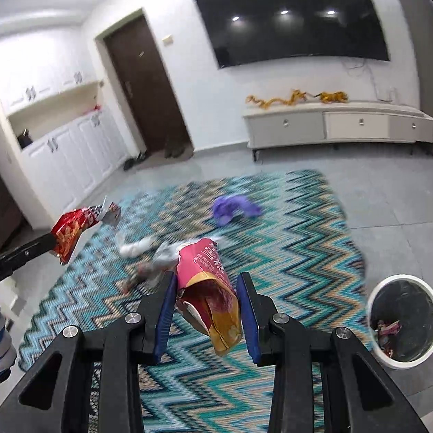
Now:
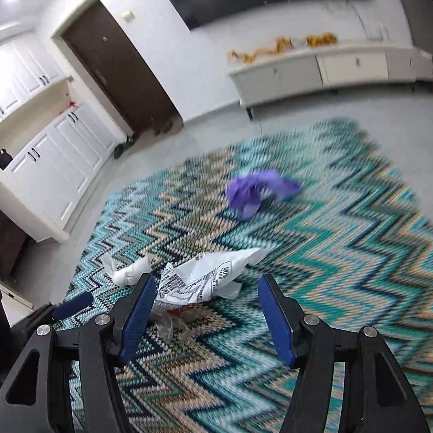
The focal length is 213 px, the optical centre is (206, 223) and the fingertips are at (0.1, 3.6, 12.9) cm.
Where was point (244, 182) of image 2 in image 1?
[225, 201]
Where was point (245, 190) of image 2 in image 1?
[224, 206]
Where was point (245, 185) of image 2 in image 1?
[225, 202]
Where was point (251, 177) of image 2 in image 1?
[230, 198]
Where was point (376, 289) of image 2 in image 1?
[297, 302]
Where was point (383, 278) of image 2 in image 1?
[303, 296]
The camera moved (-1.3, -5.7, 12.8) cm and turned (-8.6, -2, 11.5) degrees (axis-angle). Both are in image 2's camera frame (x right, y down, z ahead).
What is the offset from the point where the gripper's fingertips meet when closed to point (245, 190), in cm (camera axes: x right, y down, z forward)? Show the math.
In image 1: (224, 206)
Lens distortion: small
Without the rotation = (224, 206) rotated by (8.6, 2, -11.5) degrees = (225, 169)
Disparity in y = 169 - 190 = -21 px
Pixels from centre = 169 - 223 = -54 px
Depth = (focal length × move down - pixels from centre × move ahead) / disparity = (213 × (-5.7) - (-54) × 12.8) / (-21) = (-1214.1 - (-691.2)) / (-21) = -522.9 / (-21) = 24.9 cm
Right of the camera = (x - centre x) × depth / focal length = (245 - 206) × 24.9 / 213 = 4.6 cm
Down from the camera = (y - centre y) × depth / focal length = (190 - 223) × 24.9 / 213 = -3.9 cm
Offset = (right, down, depth) - fingertips = (4.6, -3.9, 24.9) - (0.1, 3.6, 12.9) = (4.5, -7.5, 12.0) cm
Between the fingers? no
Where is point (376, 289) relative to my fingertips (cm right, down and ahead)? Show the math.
In image 1: (297, 302)
Lens distortion: too large to triangulate
Depth ≈ 13.9 cm
Right of the camera ≈ 15.3 cm
Down from the camera ≈ 6.0 cm
Offset = (right, down, depth) - fingertips = (15.3, 6.0, 13.9) - (0.1, 3.6, 12.9) = (15.2, 2.4, 1.0) cm
Between the fingers? no
